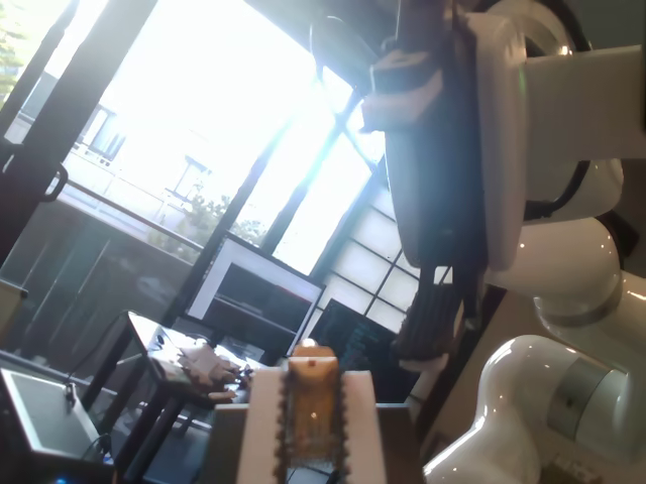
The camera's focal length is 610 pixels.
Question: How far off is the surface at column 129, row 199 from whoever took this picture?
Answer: 108.0 inches.

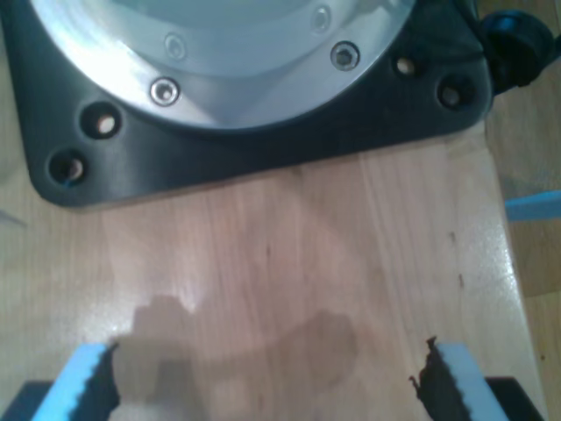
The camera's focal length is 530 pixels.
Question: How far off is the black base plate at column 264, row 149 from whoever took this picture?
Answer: 6.1 inches.

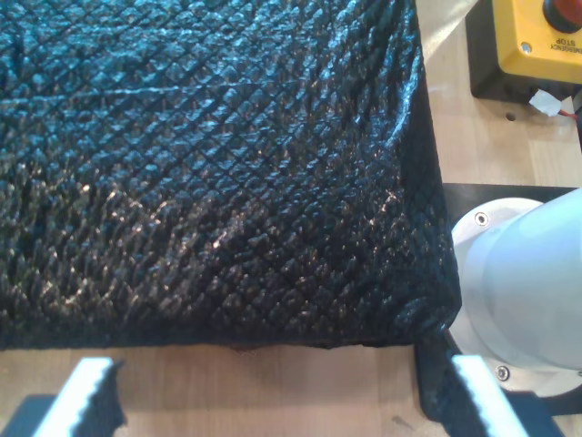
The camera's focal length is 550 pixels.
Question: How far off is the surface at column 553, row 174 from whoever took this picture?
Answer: 15.3 inches.

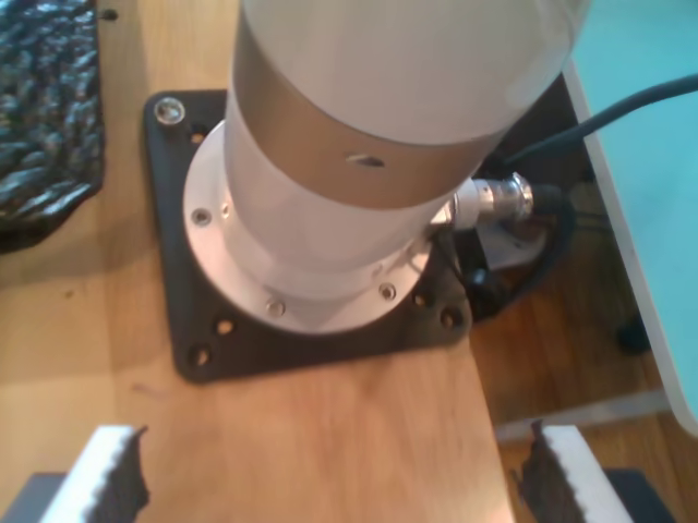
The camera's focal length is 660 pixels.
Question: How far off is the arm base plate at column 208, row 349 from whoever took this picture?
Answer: 11.7 inches.

